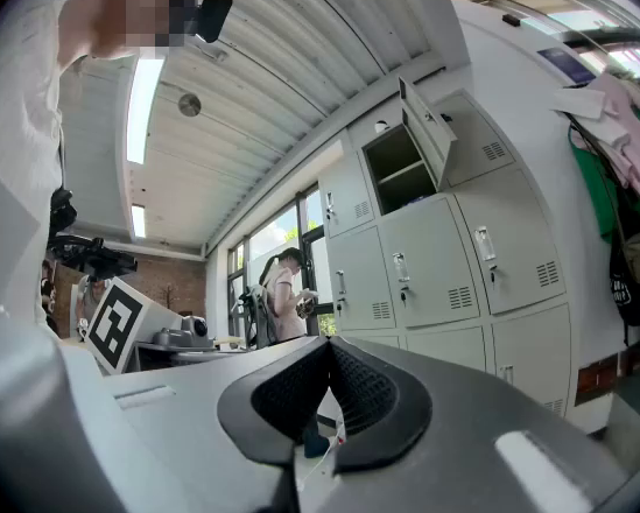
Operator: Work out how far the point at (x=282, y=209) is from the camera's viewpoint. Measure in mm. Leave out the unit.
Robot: 2536
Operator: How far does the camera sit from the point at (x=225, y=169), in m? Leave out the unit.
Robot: 2.013
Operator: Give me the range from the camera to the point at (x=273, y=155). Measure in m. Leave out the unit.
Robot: 1.945
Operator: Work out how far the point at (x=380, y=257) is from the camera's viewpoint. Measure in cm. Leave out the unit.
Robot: 67.9
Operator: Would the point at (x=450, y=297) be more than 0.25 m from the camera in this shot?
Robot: Yes.
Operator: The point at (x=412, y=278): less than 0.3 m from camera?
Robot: No.
